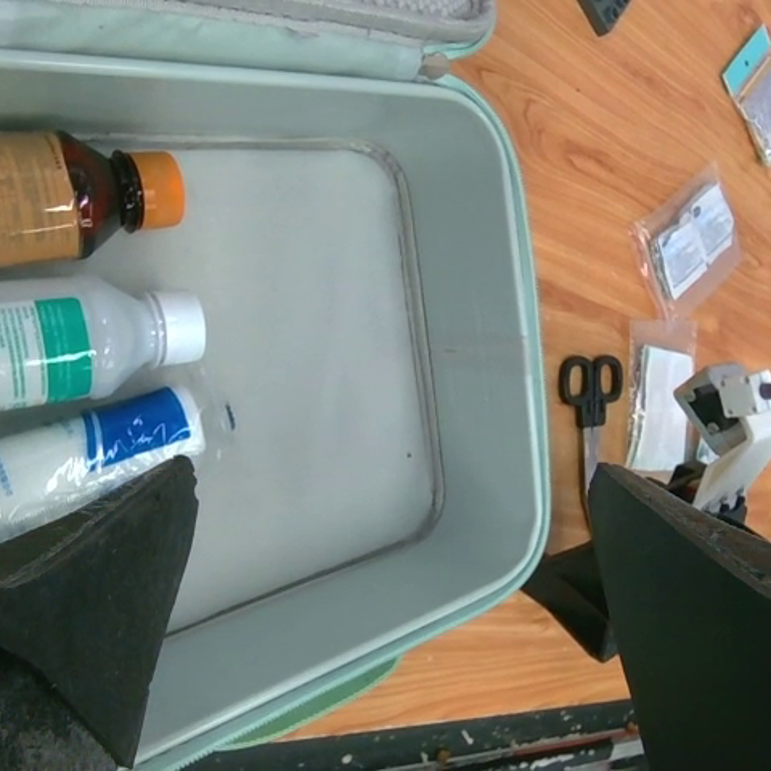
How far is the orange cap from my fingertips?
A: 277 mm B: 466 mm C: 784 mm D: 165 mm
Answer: D
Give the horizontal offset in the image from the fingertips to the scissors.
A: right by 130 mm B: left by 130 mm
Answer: A
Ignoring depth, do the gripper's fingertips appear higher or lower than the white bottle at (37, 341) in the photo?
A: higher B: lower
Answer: B
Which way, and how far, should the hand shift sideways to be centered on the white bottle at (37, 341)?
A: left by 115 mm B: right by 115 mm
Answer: A
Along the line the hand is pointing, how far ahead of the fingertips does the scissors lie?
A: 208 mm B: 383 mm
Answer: A
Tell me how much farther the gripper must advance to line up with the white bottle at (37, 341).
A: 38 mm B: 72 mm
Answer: B
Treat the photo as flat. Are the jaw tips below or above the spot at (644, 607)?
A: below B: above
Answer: B
